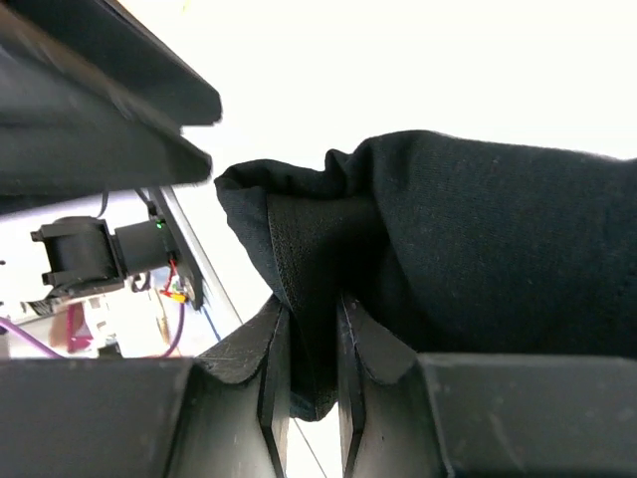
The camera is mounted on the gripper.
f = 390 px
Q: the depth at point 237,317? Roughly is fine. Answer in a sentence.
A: Point 237,317 sits about 345 millimeters away.
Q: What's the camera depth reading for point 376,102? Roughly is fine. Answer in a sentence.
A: It's about 127 millimeters away.
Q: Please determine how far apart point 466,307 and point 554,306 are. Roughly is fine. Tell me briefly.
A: Straight line: 22 millimeters.
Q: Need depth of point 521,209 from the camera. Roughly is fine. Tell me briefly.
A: Approximately 90 millimeters.
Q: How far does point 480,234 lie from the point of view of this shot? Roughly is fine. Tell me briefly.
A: Close to 98 millimeters.
